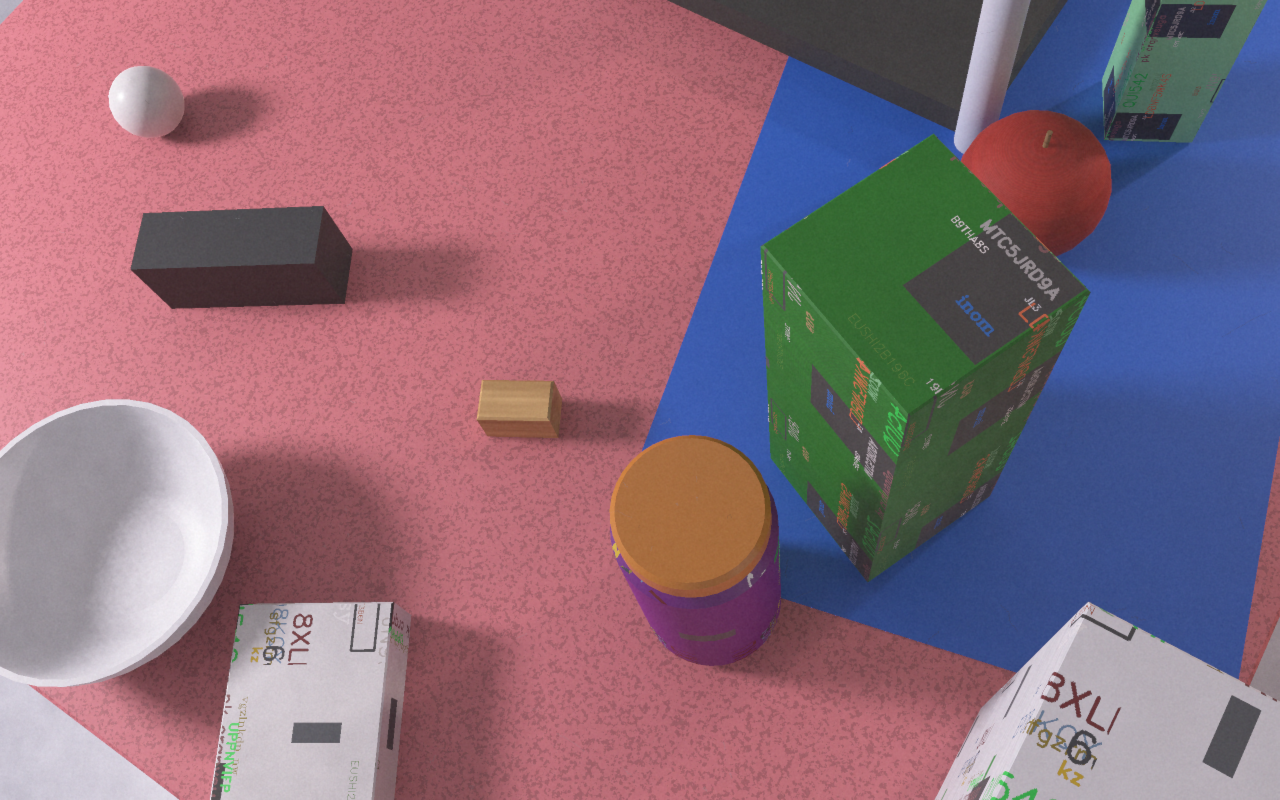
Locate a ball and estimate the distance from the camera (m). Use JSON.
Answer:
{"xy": [146, 101], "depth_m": 0.643}

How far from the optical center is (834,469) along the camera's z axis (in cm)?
45.7

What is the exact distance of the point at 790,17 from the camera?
63.3 centimetres

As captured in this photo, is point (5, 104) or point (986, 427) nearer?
point (986, 427)

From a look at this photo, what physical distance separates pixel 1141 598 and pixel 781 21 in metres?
0.349

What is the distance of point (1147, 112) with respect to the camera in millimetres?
575

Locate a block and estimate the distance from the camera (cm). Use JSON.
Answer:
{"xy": [519, 408], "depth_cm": 55.3}

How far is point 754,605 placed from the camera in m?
0.440

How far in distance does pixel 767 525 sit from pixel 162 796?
1067 mm

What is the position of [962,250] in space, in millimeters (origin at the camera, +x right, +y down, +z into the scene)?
(101, -47, 363)

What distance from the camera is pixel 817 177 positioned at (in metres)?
0.612

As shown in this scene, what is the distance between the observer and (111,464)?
0.579 metres

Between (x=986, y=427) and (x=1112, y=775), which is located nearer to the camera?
(x=1112, y=775)

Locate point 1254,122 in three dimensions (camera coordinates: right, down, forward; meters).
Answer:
(0.314, -0.142, 0.594)

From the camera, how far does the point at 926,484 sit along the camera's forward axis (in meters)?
0.433

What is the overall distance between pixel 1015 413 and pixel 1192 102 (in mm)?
242

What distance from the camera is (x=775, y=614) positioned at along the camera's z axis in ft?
1.639

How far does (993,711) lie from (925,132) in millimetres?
317

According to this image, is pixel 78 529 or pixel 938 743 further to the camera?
pixel 78 529
